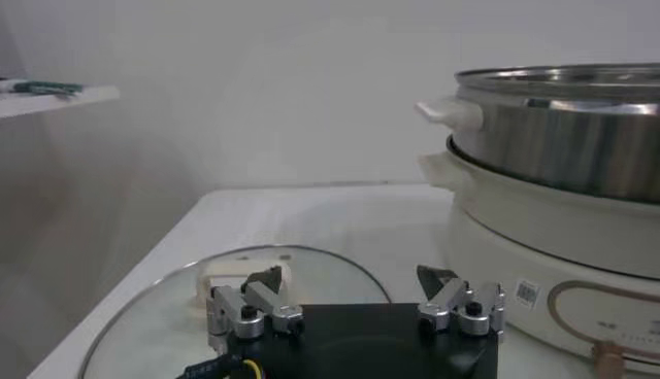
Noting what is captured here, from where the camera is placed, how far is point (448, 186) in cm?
31.8

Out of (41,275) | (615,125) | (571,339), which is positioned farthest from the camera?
(41,275)

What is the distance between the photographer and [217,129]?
2.115 ft

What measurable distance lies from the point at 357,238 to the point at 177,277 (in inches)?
9.34

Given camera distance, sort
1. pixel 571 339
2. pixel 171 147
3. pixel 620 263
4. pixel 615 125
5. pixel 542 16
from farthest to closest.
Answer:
pixel 171 147 > pixel 542 16 > pixel 571 339 > pixel 620 263 > pixel 615 125

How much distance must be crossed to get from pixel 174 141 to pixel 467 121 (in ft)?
1.843

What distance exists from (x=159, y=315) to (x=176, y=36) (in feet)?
1.556

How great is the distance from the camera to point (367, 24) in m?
0.571

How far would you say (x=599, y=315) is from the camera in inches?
9.78

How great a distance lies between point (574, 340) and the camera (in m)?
0.265

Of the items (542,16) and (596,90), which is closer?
(596,90)

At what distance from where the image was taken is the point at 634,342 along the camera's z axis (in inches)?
9.59

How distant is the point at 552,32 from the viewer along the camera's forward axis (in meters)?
0.570

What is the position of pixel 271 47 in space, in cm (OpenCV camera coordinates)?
(-10.7, -25.3, 58.9)

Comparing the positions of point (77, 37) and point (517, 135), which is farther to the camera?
point (77, 37)

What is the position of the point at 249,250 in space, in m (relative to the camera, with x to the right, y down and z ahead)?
(-0.112, 0.077, 0.451)

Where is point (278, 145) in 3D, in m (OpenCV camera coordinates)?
(-0.105, -0.091, 0.655)

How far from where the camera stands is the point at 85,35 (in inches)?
23.13

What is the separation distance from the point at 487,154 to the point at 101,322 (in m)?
0.406

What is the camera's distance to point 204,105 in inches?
24.77

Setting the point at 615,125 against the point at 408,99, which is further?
the point at 408,99

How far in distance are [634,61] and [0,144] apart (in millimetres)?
1193

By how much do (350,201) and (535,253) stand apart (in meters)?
0.358
